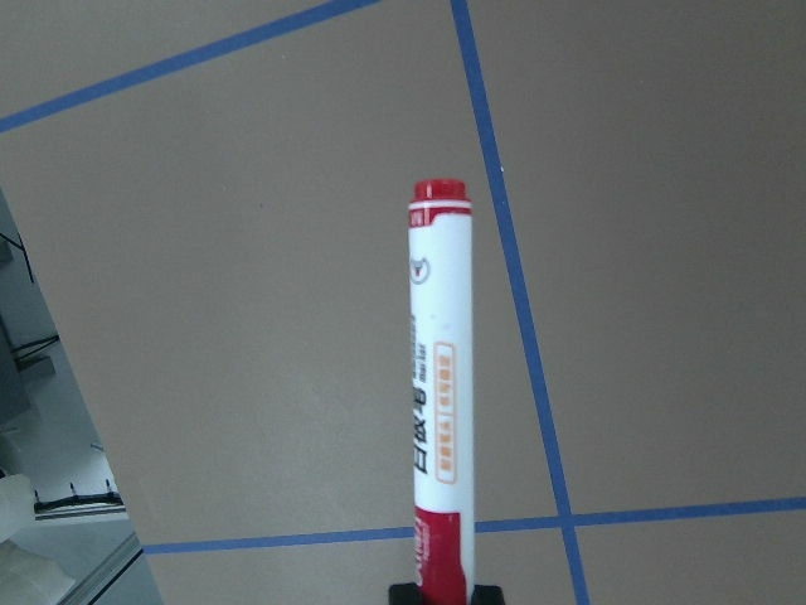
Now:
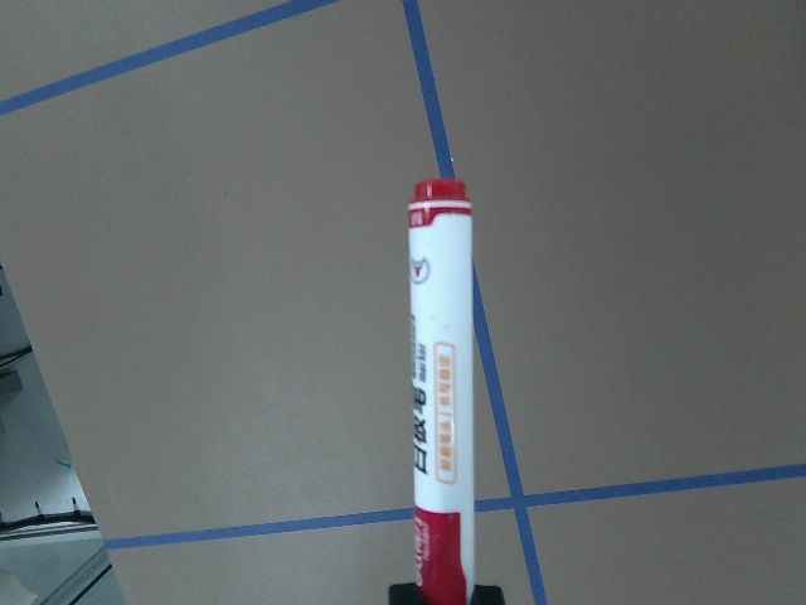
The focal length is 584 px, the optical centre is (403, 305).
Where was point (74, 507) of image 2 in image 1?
[108, 489]
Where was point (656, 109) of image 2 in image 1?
[726, 116]
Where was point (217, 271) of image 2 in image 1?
[254, 283]
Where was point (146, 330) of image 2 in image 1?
[182, 341]
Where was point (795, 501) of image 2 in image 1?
out of view
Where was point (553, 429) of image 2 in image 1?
[603, 449]
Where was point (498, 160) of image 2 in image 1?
[551, 170]
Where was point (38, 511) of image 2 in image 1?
[73, 492]
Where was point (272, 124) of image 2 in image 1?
[311, 131]
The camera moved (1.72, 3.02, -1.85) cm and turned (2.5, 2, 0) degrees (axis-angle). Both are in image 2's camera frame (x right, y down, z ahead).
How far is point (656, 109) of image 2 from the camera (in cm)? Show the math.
Same point in image 1: (726, 116)
Lens distortion: small
Corrected for the turn = (726, 116) rotated by (-2.5, -2, 0) degrees = (696, 147)
Shift in x = 696 - 656 = 40 px
Pixels from centre = 696 - 403 = 293 px
Depth = (focal length * move right - pixels from centre * move ahead) / shift = (584 * 1.72 - 293 * (-1.85)) / 40 = (1004.48 - (-542.05)) / 40 = 1546.53 / 40 = 38.7 cm
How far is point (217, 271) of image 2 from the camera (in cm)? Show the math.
Same point in image 1: (254, 283)
Lens distortion: small
Corrected for the turn = (254, 283) rotated by (-2.5, -2, 0) degrees = (232, 308)
Shift in y = 308 - 271 = 37 px
Pixels from centre = 308 - 305 = 3 px
Depth = (focal length * move down - pixels from centre * move ahead) / shift = (584 * 3.02 - 3 * (-1.85)) / 37 = (1763.68 - (-5.55)) / 37 = 1769.23 / 37 = 47.8 cm
